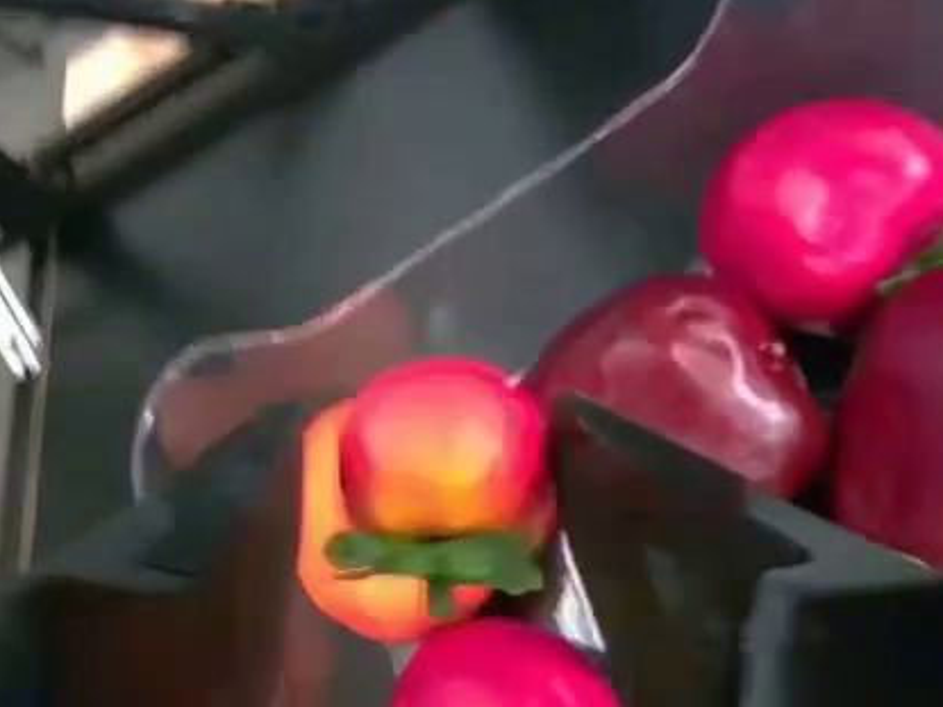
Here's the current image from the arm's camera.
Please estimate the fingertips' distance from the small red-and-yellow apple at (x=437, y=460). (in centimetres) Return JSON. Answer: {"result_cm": 1.4}
